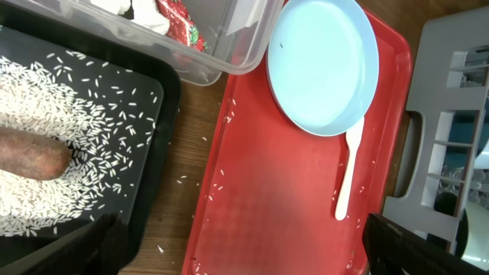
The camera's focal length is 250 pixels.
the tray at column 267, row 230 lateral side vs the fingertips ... right
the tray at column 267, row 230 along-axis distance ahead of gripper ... 16.4cm
